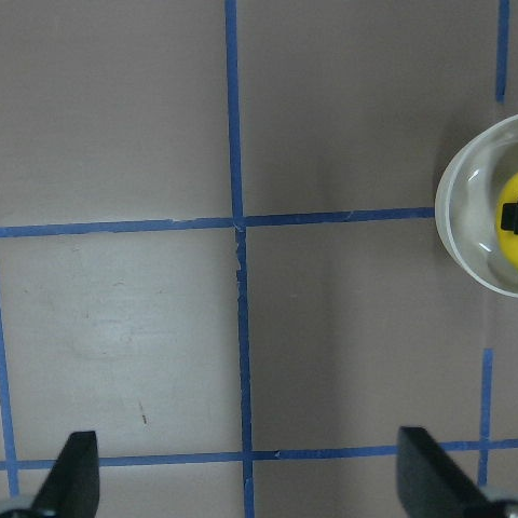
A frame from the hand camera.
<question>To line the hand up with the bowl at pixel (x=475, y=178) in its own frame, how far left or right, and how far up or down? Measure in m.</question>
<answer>The sideways and vertical offset from the gripper's axis to the bowl at pixel (x=475, y=178) is 0.237 meters to the right and 0.099 meters up.</answer>
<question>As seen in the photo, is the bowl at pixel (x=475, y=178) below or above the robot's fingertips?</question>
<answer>The bowl at pixel (x=475, y=178) appears above the robot's fingertips in the photo.</answer>
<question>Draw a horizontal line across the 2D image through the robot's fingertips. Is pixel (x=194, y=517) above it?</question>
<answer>No.</answer>
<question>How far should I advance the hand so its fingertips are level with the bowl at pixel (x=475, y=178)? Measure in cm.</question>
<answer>Measured along the approach axis, the fingertips are short of the bowl at pixel (x=475, y=178) by 32.2 centimeters.</answer>
